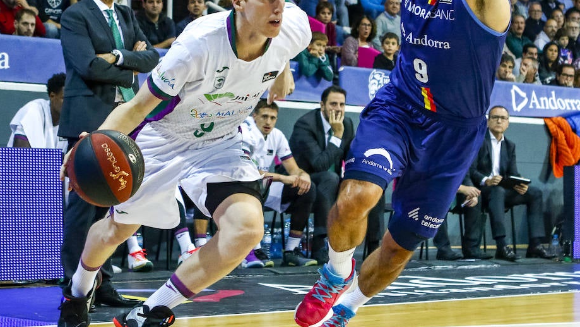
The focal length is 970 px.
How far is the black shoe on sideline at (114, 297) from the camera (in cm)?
552.0
